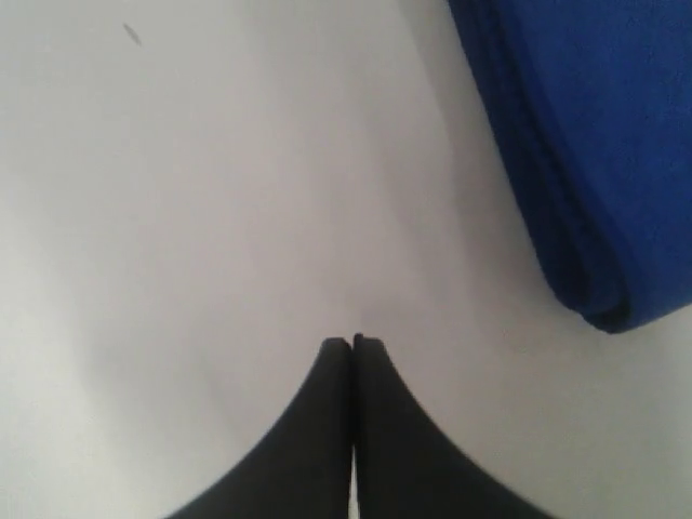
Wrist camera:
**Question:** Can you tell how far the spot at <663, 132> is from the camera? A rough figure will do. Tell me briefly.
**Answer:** The spot at <663, 132> is at a depth of 16 cm.

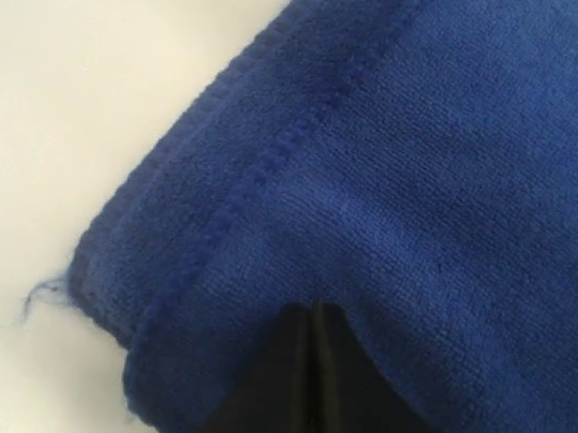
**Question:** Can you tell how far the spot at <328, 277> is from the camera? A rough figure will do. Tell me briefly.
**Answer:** The spot at <328, 277> is at a depth of 12 cm.

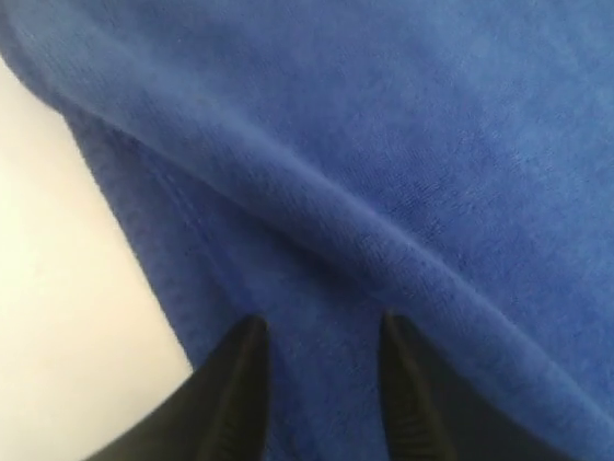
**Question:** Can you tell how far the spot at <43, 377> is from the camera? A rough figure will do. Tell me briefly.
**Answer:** The spot at <43, 377> is at a depth of 14 cm.

